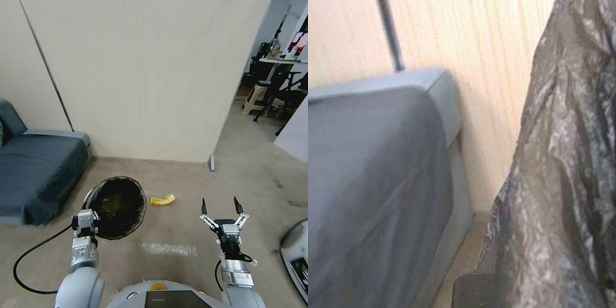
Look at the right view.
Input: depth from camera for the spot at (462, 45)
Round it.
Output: 89 centimeters
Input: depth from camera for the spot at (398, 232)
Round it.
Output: 68 centimeters
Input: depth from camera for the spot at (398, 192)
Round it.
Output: 69 centimeters
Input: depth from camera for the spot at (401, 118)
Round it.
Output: 76 centimeters
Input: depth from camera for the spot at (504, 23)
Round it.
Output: 84 centimeters
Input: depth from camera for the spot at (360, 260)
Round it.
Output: 59 centimeters
